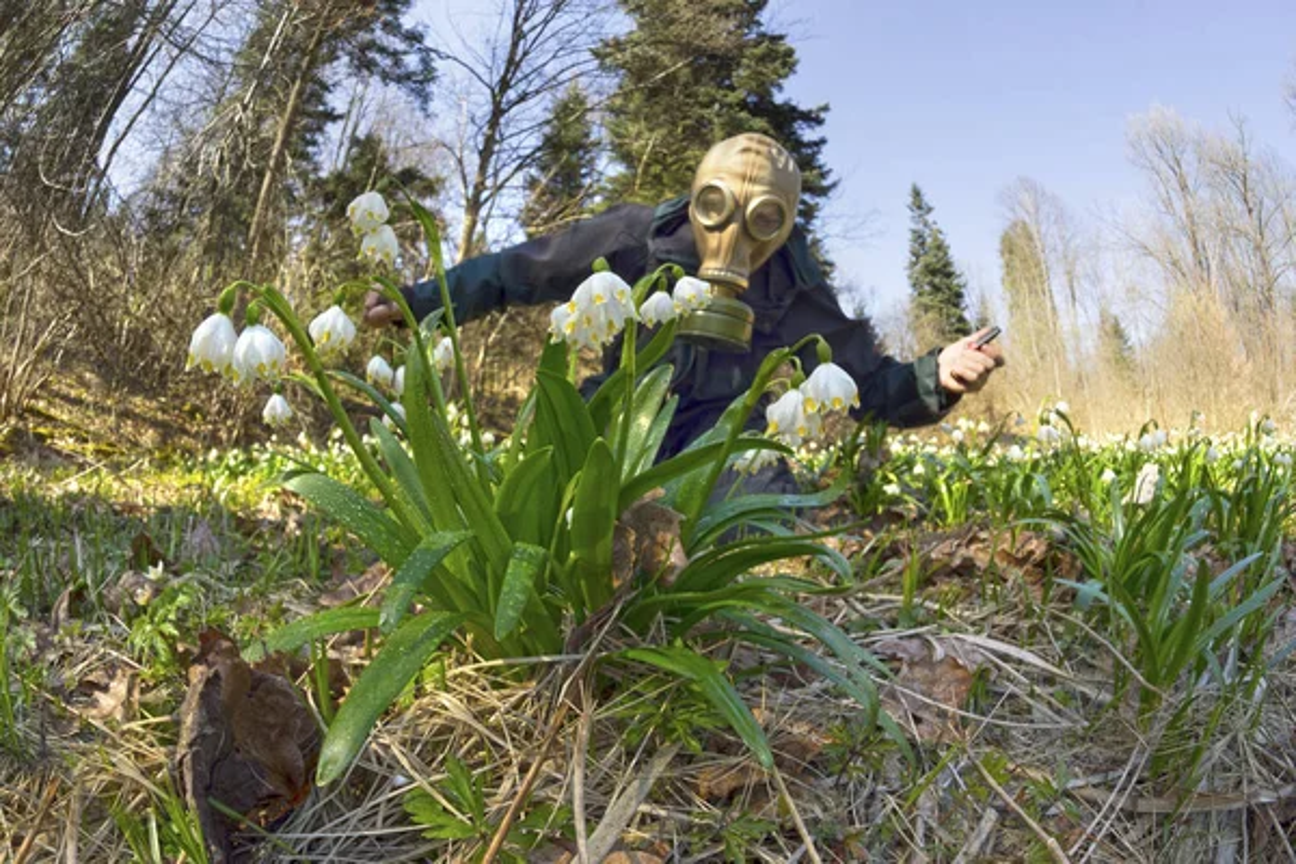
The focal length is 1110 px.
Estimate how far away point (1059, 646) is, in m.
1.166
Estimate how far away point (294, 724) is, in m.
0.949
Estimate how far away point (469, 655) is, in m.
1.029
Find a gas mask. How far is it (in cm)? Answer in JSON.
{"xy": [737, 230], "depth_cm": 173.1}
